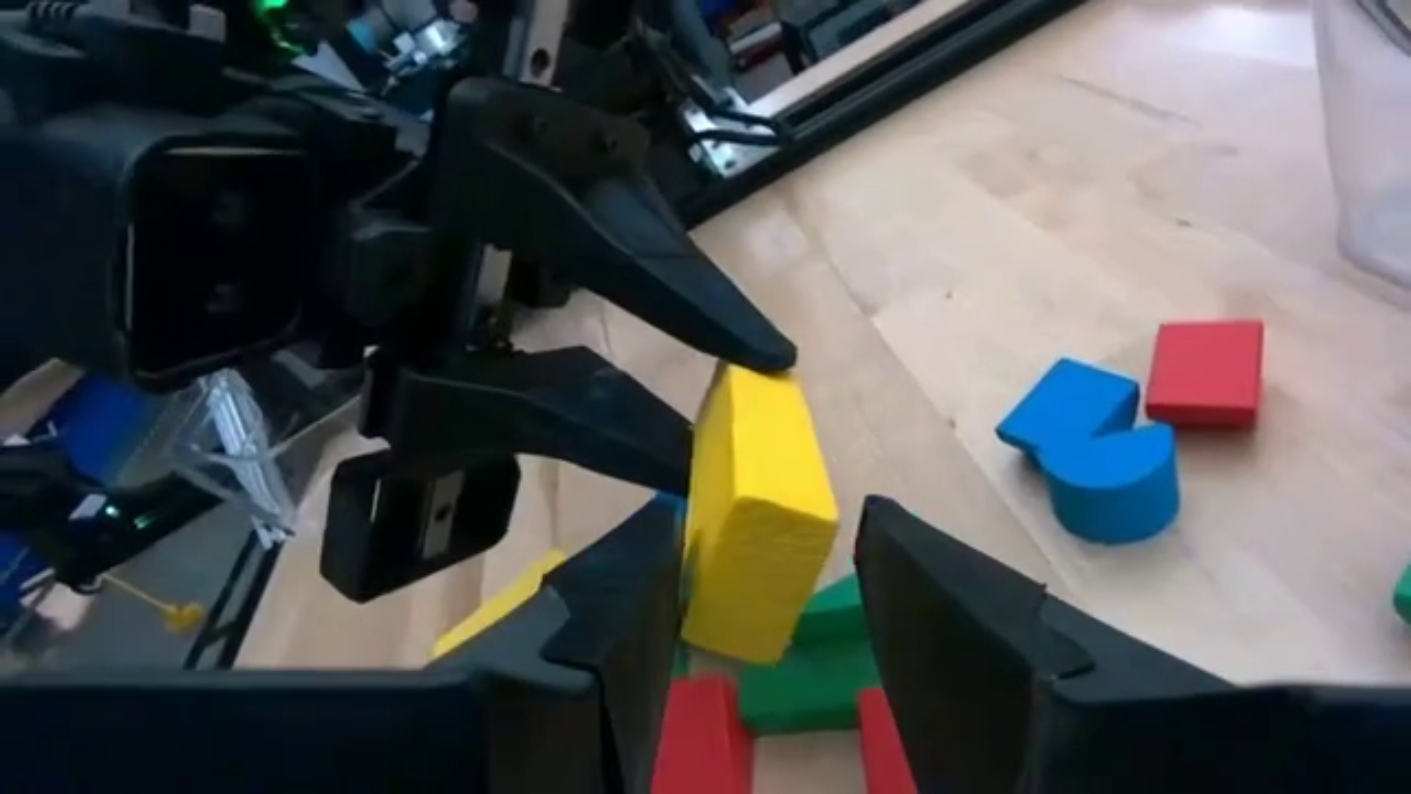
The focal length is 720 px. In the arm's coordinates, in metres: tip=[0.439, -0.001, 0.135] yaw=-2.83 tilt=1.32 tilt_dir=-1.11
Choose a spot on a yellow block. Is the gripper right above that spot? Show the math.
Yellow block: at (761, 508)
Going straight down, the gripper lands at: (781, 522)
Error right in the picture ≈ 0.003 m
Error up in the picture ≈ -0.009 m
Picture right, in the arm's axes = (cos(yaw), sin(yaw)) = (cos(-2.83), sin(-2.83)) = (-0.952, -0.307)
Picture up, in the arm's axes = (-sin(yaw), cos(yaw)) = (0.307, -0.952)
Move = error right · picture right + error up · picture up = 0.003 · (-0.952, -0.307) + (-0.009) · (0.307, -0.952) = (-0.006, 0.008) m
Target = tip + move = (0.439, -0.001) + (-0.006, 0.008) = (0.433, 0.007) m
Distance to move = √((-0.006)² + 0.008²) = 0.010 m
Lined up (within 0.02 m)? 0.010 < 0.02, so yes
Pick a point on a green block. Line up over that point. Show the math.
Green block: at (796, 693)
Going straight down, the gripper lands at: (781, 522)
Error right in the picture ≈ -0.051 m, ignoring height (the point only appears right of the landing spot because of the viewpoint)
Error up in the picture ≈ 0.048 m, ignoring height (the point only appears below the landing spot because of the viewpoint)
Picture right, in the arm's axes = (cos(yaw), sin(yaw)) = (cos(-2.83), sin(-2.83)) = (-0.952, -0.307)
Picture up, in the arm's axes = (-sin(yaw), cos(yaw)) = (0.307, -0.952)
Move = error right · picture right + error up · picture up = -0.051 · (-0.952, -0.307) + 0.048 · (0.307, -0.952) = (0.063, -0.030) m
Target = tip + move = (0.439, -0.001) + (0.063, -0.030) = (0.502, -0.031) m
Distance to move = √(0.063² + (-0.030)²) = 0.070 m
Lined up before moving (within 0.02 m)? 0.070 ≥ 0.02, so no
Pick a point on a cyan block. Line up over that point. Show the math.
Cyan block: at (1074, 406)
Going straight down, the gripper lands at: (781, 522)
Error right in the picture ≈ 0.063 m
Error up in the picture ≈ 0.115 m
Picture right, in the arm's axes = (cos(yaw), sin(yaw)) = (cos(-2.83), sin(-2.83)) = (-0.952, -0.307)
Picture up, in the arm's axes = (-sin(yaw), cos(yaw)) = (0.307, -0.952)
Move = error right · picture right + error up · picture up = 0.063 · (-0.952, -0.307) + 0.115 · (0.307, -0.952) = (-0.025, -0.129) m
Target = tip + move = (0.439, -0.001) + (-0.025, -0.129) = (0.414, -0.130) m
Distance to move = √((-0.025)² + (-0.129)²) = 0.131 m
Lined up before moving (within 0.02 m)? 0.131 ≥ 0.02, so no
